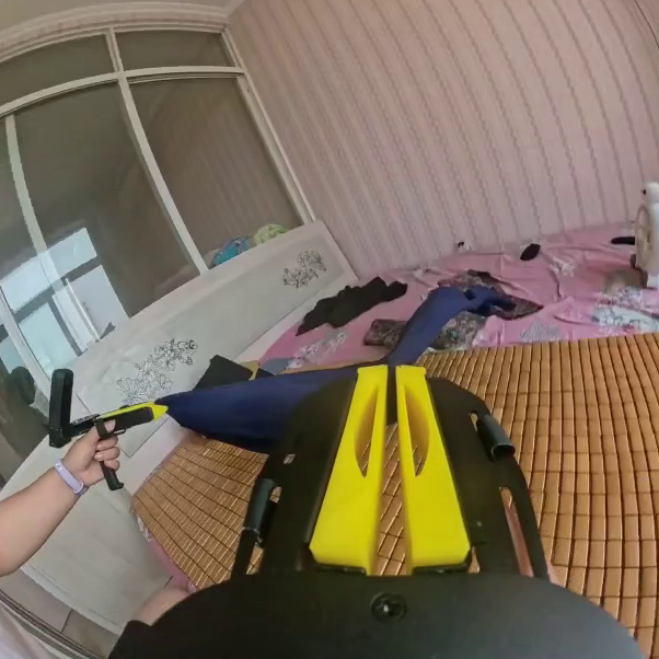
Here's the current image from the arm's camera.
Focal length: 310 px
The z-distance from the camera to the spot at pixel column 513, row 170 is 1.477 m.
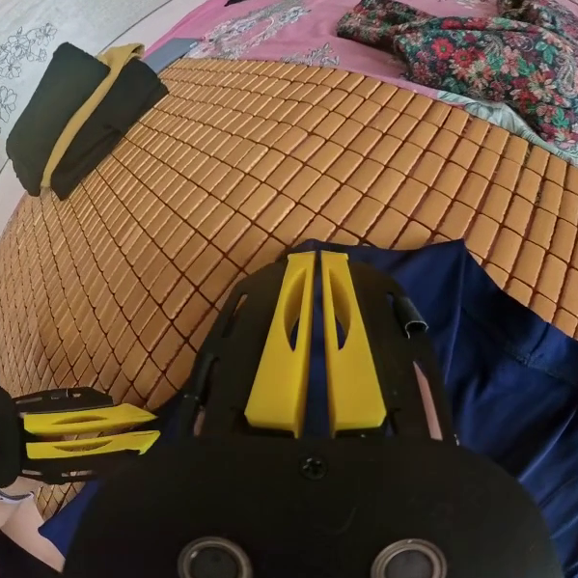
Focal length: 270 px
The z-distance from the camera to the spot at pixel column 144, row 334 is 0.259 m.
